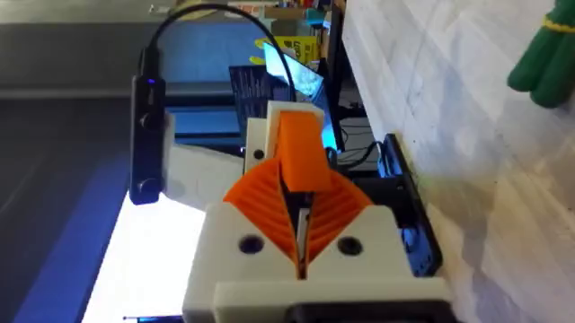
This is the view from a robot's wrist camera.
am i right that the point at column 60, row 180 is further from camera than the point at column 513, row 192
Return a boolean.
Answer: True
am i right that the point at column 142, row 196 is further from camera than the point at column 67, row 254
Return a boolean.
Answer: False
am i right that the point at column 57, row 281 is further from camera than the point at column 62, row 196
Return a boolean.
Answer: False
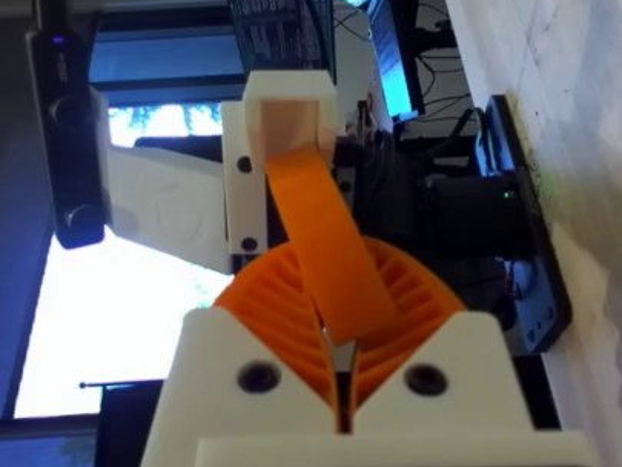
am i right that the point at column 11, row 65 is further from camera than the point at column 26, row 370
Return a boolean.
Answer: True
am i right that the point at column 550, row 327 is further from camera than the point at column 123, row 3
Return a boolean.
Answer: False
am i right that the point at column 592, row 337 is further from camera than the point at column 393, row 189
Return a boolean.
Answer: False
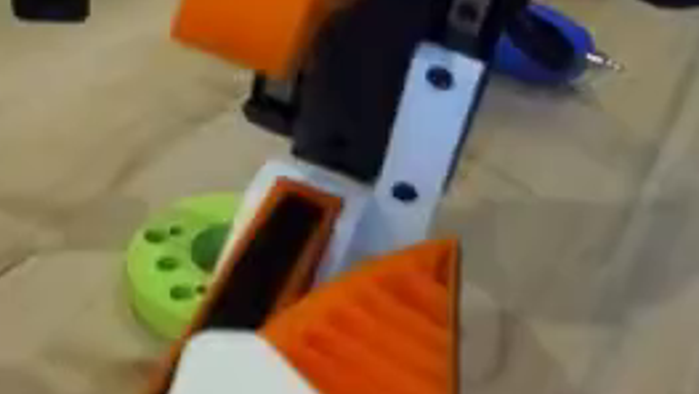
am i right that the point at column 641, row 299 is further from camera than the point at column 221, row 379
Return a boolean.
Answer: True
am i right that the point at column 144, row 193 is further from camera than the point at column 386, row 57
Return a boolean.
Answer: True
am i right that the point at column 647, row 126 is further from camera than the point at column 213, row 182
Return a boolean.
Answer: True
